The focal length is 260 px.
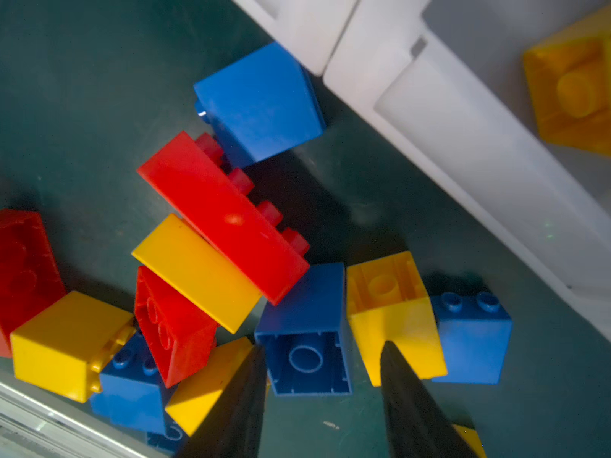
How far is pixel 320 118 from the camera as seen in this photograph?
0.094 metres

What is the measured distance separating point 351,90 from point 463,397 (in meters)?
0.178

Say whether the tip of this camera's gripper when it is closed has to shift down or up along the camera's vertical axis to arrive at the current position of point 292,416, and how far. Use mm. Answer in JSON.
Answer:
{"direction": "down", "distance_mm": 75}

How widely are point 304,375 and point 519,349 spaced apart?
0.390ft

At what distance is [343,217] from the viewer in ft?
0.393

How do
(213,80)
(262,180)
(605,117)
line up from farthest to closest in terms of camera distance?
(262,180), (213,80), (605,117)

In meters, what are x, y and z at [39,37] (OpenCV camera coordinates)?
(-0.109, -0.074, 0.106)

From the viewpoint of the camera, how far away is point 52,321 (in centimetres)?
14.2

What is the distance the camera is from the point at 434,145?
0.067m

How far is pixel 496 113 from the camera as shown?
0.191 feet

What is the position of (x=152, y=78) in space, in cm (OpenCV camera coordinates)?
(-6.3, -5.9, 10.6)

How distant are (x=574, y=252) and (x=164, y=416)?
0.191 m

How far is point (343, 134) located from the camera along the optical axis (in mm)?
105

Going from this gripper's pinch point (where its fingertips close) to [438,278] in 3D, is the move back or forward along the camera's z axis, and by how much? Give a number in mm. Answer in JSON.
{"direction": "forward", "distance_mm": 29}

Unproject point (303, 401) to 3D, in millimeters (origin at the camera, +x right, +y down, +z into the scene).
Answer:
(-1, 106, 176)

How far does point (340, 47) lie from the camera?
5.9cm

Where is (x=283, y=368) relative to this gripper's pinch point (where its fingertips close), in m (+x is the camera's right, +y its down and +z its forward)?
(-0.013, 0.010, 0.015)

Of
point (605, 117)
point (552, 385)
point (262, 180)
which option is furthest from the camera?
point (552, 385)

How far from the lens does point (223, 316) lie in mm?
105

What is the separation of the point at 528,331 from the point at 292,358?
12.4cm

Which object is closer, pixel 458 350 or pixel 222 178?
pixel 222 178

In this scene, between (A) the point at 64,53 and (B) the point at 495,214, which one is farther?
(A) the point at 64,53

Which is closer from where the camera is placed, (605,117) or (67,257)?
(605,117)

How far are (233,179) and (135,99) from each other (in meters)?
0.059

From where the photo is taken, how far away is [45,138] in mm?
125

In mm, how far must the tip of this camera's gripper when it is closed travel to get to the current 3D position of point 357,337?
21

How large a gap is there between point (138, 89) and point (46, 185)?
0.075 m
